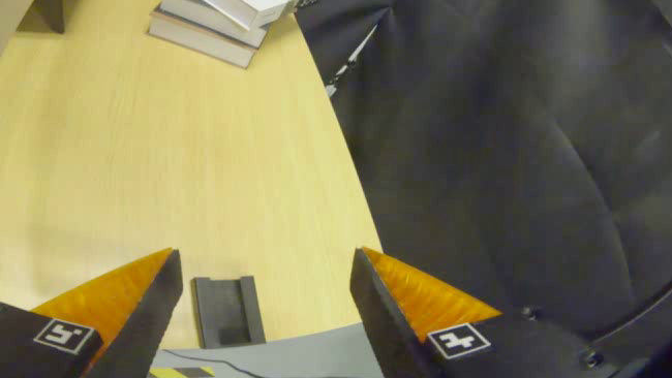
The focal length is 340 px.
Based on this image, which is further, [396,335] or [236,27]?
[236,27]

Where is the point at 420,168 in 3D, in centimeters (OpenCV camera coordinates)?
(25.3, -6.0, 98.1)

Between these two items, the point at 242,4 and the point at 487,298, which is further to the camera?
the point at 487,298

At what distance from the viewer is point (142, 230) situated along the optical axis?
0.276 meters

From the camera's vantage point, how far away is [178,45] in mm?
402

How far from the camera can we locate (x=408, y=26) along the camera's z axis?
884 mm

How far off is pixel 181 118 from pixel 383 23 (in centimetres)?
85.6

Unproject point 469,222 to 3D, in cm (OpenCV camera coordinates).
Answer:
(37.3, 11.7, 88.0)

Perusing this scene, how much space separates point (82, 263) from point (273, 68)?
418 millimetres

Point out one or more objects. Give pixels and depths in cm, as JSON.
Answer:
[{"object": "table", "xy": [140, 145], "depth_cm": 31.0}]

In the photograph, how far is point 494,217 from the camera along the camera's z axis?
821 millimetres

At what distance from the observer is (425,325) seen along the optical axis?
0.099 meters

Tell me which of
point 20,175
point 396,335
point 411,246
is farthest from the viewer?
point 411,246

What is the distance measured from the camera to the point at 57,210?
230 millimetres

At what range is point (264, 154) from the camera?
0.402 meters

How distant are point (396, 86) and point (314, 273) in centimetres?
80.0

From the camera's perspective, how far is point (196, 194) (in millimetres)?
327

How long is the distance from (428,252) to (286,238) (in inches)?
29.33
